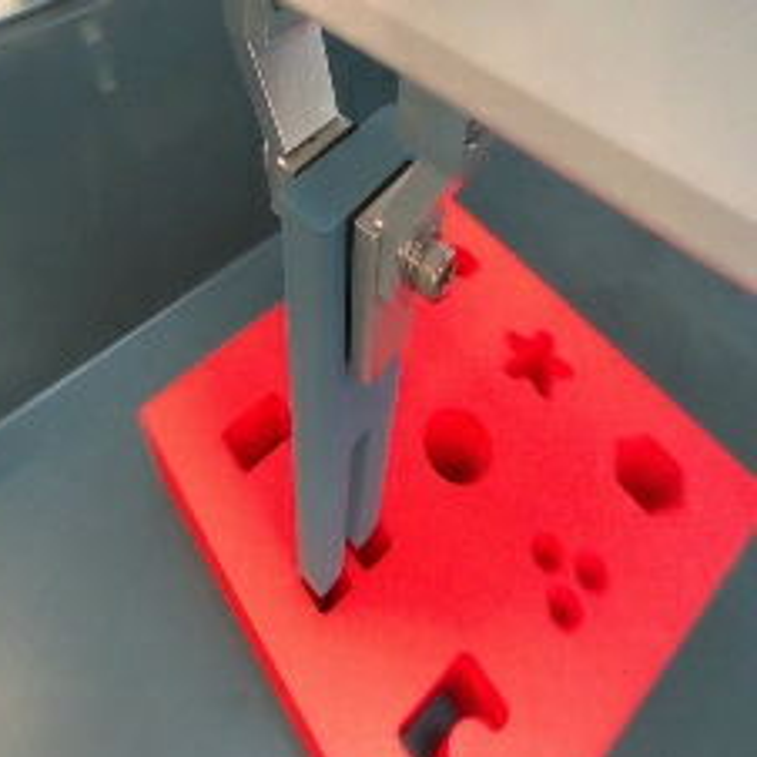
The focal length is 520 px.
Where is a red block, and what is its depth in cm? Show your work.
Position in the image: (554, 527)
Edge pixels: (265, 664), (684, 419)
Size in pixels = √((684 - 265)² + (664 - 419)²) = 485 px
Real size ≈ 23.5 cm
Distance = focal length · real size / size in pixels = 520 · 23.5 / 485 = 25.2 cm
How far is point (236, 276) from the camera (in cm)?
39.2
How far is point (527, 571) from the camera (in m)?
0.237
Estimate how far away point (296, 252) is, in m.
0.122
